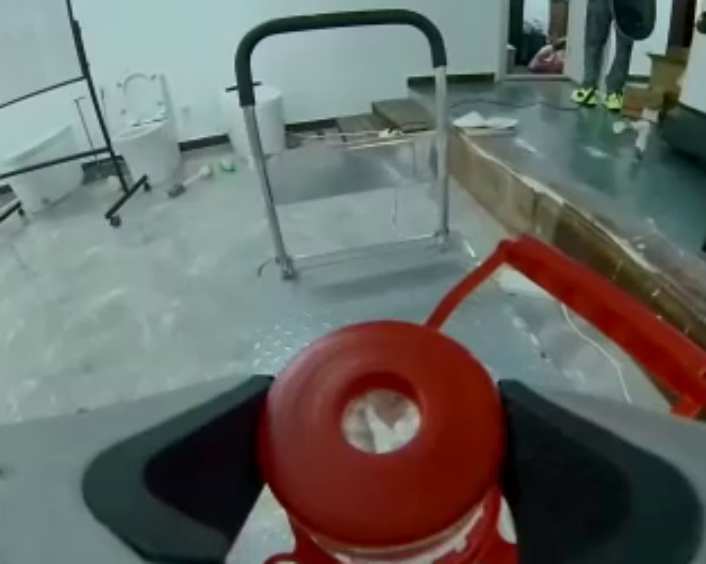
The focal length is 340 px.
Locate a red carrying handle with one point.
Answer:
(621, 310)

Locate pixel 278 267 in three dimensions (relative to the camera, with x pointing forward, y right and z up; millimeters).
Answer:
(1025, -224, 41)

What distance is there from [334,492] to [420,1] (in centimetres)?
319.6

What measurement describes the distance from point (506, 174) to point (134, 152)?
229.8 cm

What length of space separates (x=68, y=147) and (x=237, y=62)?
8.876 ft

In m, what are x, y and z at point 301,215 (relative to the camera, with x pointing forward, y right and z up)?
(1.639, -0.256, 0.319)

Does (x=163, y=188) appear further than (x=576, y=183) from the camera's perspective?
Yes

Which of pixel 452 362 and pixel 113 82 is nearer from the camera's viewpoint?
pixel 452 362

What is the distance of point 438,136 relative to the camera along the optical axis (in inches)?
31.77

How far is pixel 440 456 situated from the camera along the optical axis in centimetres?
7.4

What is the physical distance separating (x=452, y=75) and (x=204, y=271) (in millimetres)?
2687

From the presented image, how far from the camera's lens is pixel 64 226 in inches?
73.10

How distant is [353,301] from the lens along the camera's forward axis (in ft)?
2.891

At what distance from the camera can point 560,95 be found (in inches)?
81.26

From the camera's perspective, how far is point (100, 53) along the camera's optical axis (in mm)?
2031

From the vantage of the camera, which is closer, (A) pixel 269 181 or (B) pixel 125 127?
(A) pixel 269 181

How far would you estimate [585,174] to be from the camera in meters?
1.066

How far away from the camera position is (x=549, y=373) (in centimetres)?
65.0
